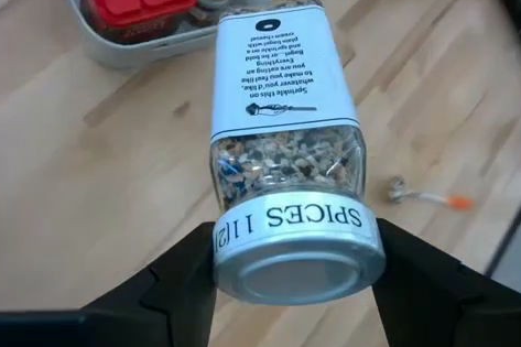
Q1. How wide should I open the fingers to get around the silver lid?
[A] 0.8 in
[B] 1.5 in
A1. B

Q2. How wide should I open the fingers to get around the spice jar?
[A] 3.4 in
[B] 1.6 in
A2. B

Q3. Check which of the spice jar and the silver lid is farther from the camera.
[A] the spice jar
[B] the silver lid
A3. A

